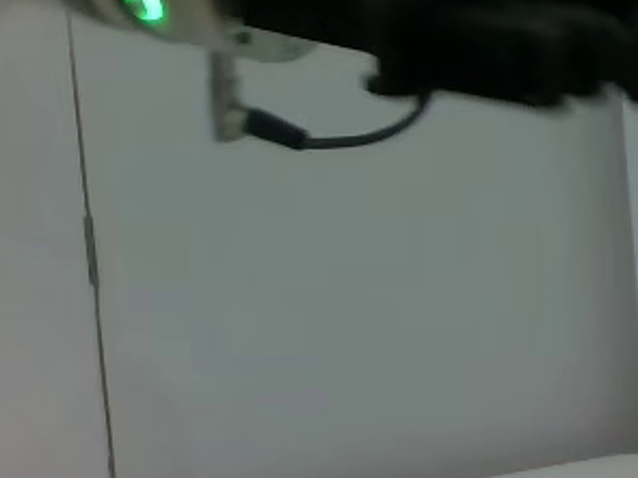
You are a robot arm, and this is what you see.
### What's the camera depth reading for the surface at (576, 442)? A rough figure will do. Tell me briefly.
92 cm from the camera.

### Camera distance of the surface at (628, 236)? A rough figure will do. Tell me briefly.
Somewhere near 90 cm.

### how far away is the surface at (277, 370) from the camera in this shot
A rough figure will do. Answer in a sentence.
It's 85 cm away.

